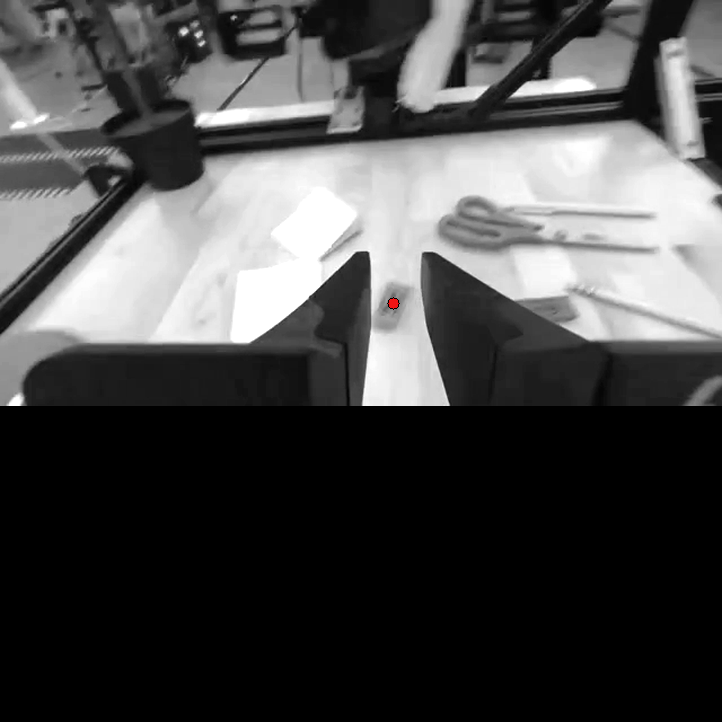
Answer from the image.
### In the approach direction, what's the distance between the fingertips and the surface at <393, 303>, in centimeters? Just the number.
16.7

